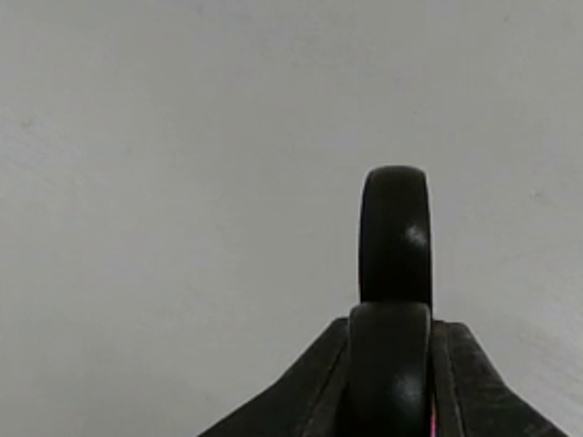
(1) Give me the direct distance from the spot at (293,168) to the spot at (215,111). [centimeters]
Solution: Roughly 3.9 cm.
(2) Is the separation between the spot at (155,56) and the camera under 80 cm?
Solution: Yes.
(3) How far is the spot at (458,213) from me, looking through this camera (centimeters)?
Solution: Roughly 30.2 cm.
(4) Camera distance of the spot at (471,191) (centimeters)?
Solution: Roughly 30.4 cm.
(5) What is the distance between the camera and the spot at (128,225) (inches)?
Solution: Roughly 12.4 in.
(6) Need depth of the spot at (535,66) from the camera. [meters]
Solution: Roughly 0.320 m.
